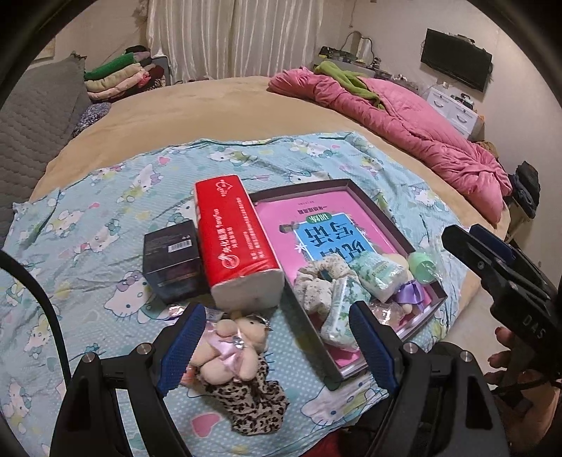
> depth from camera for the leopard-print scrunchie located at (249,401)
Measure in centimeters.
16.6
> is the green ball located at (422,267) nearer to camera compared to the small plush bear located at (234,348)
No
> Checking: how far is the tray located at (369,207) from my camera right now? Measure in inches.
15.2
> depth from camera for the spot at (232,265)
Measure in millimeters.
200
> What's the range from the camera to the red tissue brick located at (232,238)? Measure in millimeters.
221
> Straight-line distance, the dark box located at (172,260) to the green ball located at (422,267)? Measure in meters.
0.331
